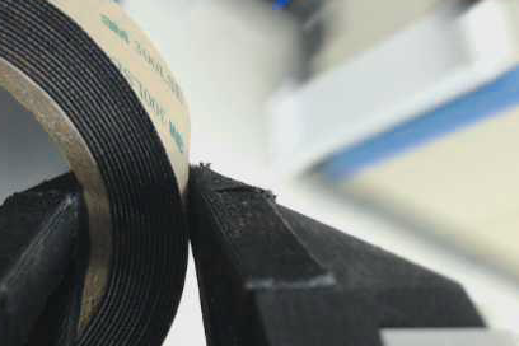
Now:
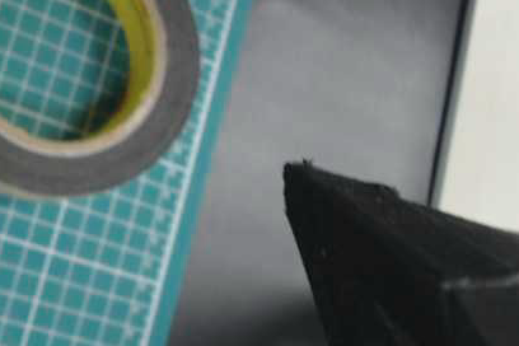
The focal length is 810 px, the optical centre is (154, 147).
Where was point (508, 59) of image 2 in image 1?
hidden
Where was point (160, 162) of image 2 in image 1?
out of view
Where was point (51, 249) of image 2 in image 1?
out of view
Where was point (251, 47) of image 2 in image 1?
out of view
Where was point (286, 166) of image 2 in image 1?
moved
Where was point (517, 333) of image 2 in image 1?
on the gripper
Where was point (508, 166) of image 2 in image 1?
hidden
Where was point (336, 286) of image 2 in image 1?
on the gripper
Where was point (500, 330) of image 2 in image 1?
on the gripper
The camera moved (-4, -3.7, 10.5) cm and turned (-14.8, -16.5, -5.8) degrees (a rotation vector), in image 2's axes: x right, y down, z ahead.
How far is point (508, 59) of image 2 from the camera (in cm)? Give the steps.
Match in image 1: hidden, so can't triangulate
Estimated depth: about 43.7 cm
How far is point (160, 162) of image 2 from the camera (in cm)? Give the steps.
Match in image 1: out of view, so can't triangulate
Estimated depth: about 34.6 cm
